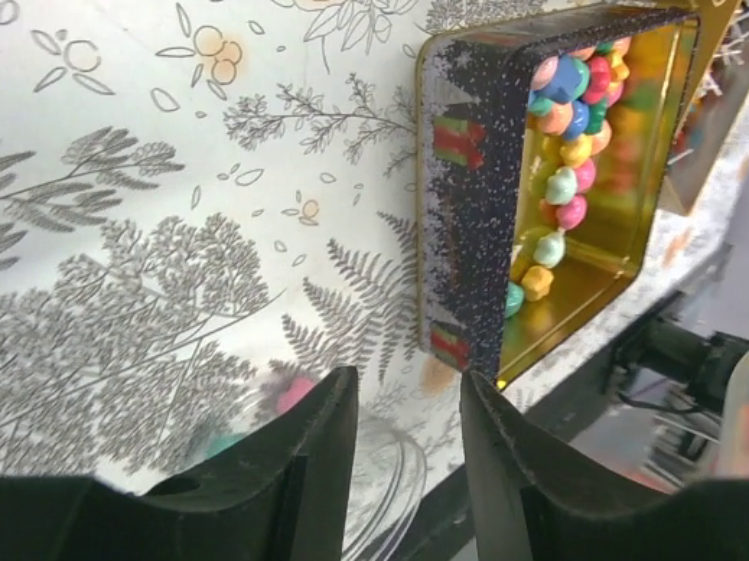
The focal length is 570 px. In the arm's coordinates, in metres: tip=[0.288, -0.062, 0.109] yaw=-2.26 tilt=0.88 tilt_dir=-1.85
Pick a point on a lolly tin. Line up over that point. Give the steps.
Lolly tin: pixel (487, 165)
Spot straight below the gripper: (213, 268)
Offset right in the image ≈ 0.103 m
Offset up in the image ≈ 0.023 m
Image right, in the arm's axes = (cos(yaw), sin(yaw)) = (cos(-2.26), sin(-2.26)) = (-0.636, -0.772)
Image up, in the arm's axes = (-sin(yaw), cos(yaw)) = (0.772, -0.636)
Move = offset right × image right + offset up × image up = 0.103 × (-0.636, -0.772) + 0.023 × (0.772, -0.636) = (-0.048, -0.094) m
Target = tip + move = (0.288, -0.062) + (-0.048, -0.094) = (0.240, -0.156) m
Length of the move = √((-0.048)² + (-0.094)²) = 0.106 m
Lined up to begin with (within 0.02 m)? 0.106 ≥ 0.02, so no
